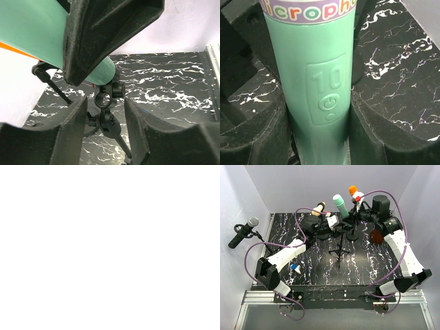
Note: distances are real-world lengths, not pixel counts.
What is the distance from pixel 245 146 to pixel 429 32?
0.690 metres

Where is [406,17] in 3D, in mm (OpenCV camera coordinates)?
(221, -189, 681)

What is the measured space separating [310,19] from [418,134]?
0.546m

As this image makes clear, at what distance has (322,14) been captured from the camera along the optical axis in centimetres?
7.4

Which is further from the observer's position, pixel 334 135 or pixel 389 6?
pixel 389 6

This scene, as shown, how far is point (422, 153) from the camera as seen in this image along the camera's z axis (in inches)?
1.76

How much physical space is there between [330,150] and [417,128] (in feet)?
1.591

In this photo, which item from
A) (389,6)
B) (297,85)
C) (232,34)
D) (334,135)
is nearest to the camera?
(297,85)

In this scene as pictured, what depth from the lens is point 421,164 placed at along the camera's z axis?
0.155 ft

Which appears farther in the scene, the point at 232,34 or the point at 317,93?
the point at 232,34

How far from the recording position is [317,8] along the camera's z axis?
0.237ft

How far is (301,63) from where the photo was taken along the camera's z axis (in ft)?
0.287

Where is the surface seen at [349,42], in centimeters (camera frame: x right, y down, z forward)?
(0.8, -1.6, 9.2)

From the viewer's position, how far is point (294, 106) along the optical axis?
109 mm

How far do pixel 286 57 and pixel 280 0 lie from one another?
24 mm

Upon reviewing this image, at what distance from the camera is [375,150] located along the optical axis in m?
0.070

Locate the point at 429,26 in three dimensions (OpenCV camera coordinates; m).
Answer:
(0.276, -0.157, 0.653)

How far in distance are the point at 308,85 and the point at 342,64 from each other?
1.6cm

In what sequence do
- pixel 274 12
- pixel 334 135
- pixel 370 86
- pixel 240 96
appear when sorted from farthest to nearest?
pixel 370 86, pixel 240 96, pixel 334 135, pixel 274 12

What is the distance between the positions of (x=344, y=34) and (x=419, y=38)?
2.078 ft

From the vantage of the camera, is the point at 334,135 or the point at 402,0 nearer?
the point at 334,135

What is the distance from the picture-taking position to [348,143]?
145 millimetres

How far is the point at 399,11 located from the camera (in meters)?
0.687
